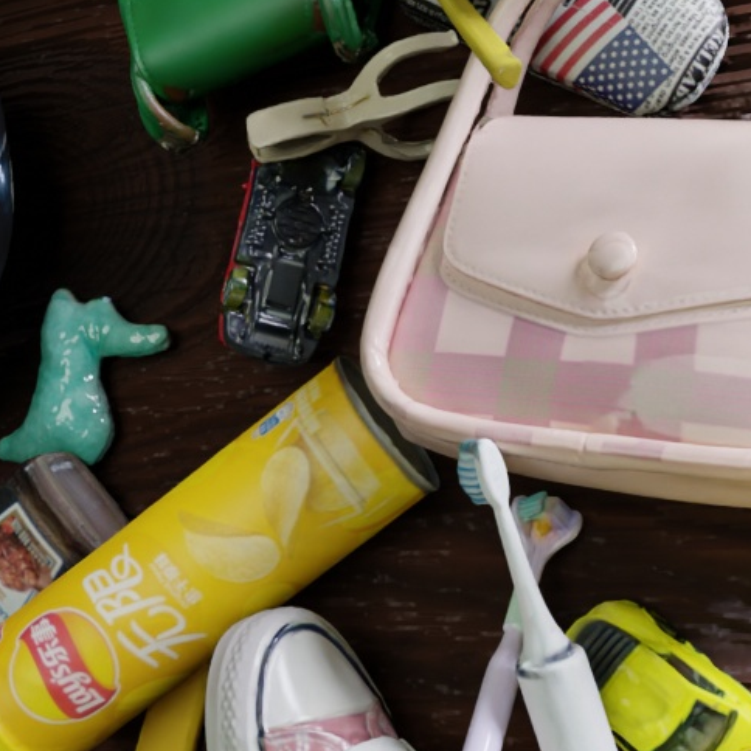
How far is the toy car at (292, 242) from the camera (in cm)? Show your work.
Edges: (329, 147), (285, 364)
True size ≈ 10.1 cm
Apparent size = sqrt((329 - 285)^2 + (364 - 147)^2) = 221 px
Focal length ≈ 1420 px
Distance from the camera = focal length * true size / apparent size = 1420 * 10.1 / 221 = 64.9 cm
